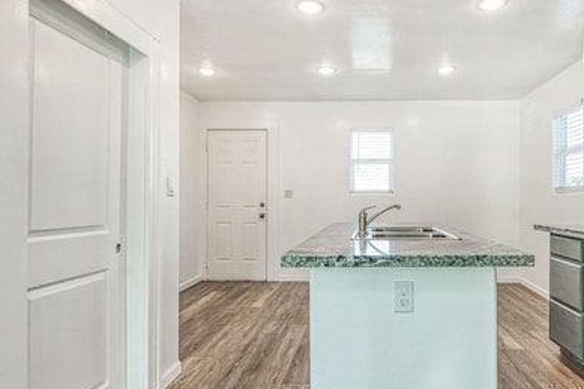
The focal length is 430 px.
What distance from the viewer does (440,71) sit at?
4.27 metres

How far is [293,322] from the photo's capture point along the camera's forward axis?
13.2 feet

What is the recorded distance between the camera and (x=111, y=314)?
2.44 metres

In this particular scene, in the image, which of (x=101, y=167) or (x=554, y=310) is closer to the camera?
(x=101, y=167)

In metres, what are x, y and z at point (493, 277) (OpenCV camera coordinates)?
(0.75, 0.31, 1.52)

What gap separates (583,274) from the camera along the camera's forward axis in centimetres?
242

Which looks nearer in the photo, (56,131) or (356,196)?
(56,131)

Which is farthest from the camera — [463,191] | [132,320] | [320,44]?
[463,191]

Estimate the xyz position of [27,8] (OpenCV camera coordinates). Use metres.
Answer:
(-0.97, -0.70, 1.80)

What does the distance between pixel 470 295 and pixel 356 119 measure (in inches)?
173

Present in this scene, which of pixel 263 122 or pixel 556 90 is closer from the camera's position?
pixel 556 90

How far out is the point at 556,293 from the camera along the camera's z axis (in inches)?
109

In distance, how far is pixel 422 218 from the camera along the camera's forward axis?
5554 mm

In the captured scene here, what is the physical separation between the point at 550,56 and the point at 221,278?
15.5 ft

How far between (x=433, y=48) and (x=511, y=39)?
642 mm

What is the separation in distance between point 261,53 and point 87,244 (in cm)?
239

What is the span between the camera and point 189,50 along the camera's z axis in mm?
4002

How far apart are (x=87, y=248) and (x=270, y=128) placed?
387 cm

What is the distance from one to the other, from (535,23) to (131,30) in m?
2.71

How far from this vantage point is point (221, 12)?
3130mm

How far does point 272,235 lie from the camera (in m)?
5.90

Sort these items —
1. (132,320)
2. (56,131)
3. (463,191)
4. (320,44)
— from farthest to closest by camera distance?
(463,191), (320,44), (132,320), (56,131)

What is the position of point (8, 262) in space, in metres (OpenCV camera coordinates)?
(-1.00, 0.24, 1.72)
